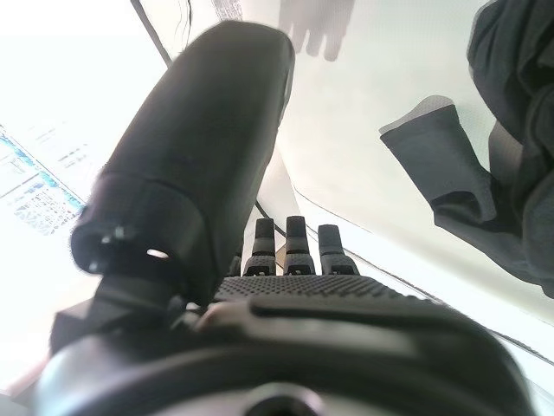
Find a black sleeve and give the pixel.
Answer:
(441, 165)

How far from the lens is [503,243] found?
284mm
